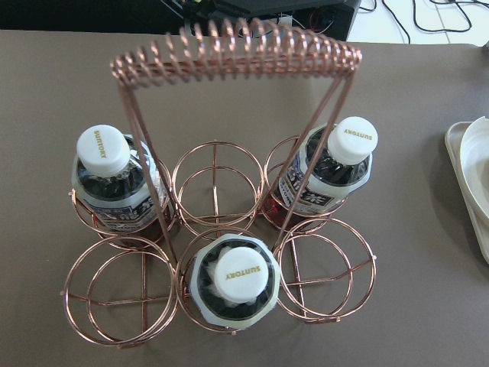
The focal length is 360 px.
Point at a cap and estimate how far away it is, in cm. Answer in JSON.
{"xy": [102, 147], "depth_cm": 22.6}
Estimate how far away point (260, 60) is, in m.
0.128
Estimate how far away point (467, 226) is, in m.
0.461
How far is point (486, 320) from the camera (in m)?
0.414
